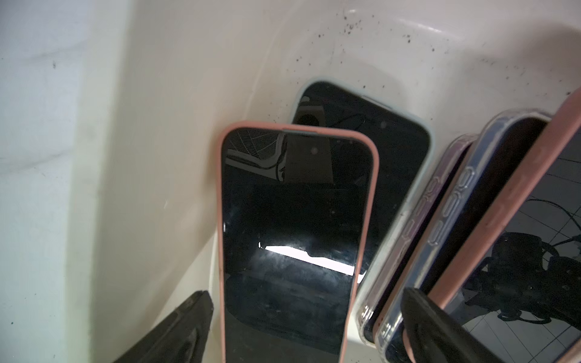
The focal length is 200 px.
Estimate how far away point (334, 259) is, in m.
0.115
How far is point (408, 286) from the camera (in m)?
0.117
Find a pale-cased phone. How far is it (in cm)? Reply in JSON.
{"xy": [392, 151], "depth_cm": 10.7}
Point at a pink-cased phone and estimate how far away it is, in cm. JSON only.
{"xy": [295, 238], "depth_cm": 11.3}
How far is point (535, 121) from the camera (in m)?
0.089
